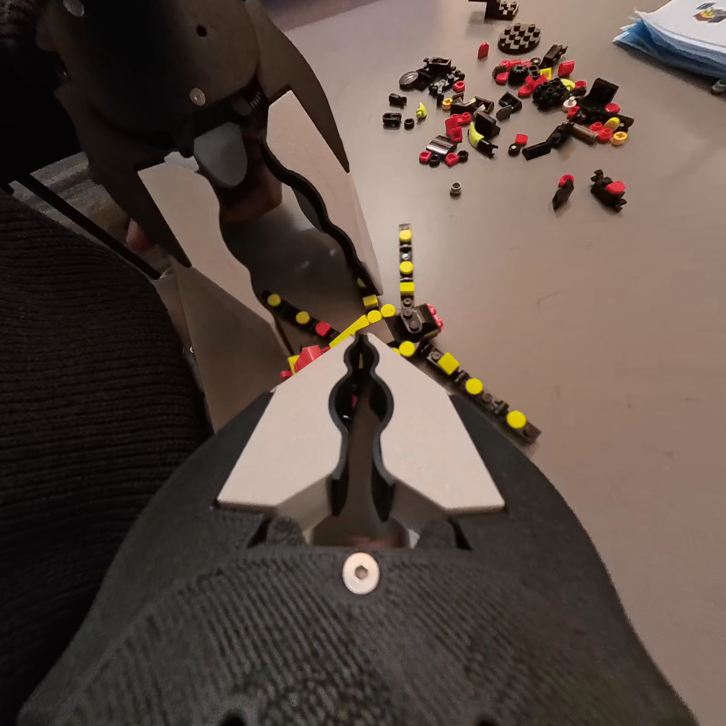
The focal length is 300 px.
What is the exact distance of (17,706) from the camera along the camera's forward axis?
4.45 inches

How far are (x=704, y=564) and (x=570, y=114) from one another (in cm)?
26.9

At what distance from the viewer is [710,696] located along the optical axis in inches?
4.38

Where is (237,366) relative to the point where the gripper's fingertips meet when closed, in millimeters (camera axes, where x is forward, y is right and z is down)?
(36, -78, 16)

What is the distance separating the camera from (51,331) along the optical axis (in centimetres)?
16.5

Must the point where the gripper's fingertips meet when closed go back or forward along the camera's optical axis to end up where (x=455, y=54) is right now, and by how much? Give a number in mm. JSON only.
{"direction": "forward", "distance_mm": 104}

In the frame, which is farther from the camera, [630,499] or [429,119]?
[429,119]

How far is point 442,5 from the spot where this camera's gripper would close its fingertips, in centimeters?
35.2

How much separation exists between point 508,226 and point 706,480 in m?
0.161

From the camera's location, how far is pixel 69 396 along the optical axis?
0.151m

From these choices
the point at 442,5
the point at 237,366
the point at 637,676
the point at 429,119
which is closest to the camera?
the point at 637,676

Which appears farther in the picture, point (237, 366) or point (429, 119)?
point (429, 119)

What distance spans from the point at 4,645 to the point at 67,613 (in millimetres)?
17

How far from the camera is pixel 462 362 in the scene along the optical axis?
0.552 ft

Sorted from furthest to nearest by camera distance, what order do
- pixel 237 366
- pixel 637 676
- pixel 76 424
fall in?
pixel 237 366, pixel 76 424, pixel 637 676

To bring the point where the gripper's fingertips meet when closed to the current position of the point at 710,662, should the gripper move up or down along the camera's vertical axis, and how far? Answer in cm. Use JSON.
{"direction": "down", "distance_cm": 12.7}

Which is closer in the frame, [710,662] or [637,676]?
[637,676]

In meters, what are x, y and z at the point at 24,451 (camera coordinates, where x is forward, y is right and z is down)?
(0.134, -0.148, 0.039)

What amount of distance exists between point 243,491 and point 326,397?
0.116 feet

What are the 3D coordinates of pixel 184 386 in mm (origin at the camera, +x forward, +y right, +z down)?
(183, -108, 14)

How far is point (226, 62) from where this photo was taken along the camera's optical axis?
0.125m

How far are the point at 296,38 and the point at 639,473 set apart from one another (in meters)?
0.448

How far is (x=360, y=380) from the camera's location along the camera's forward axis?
17.1 cm

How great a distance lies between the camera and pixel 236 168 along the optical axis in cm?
16.2

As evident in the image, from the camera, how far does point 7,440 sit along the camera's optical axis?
13.2cm

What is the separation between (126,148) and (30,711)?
0.543 ft

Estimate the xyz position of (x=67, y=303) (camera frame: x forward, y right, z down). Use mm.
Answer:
(179, -174, -35)
